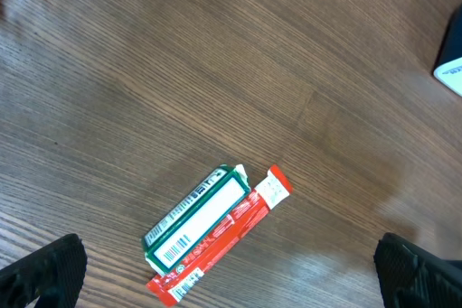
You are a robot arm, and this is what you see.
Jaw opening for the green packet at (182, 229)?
around 3.4 cm
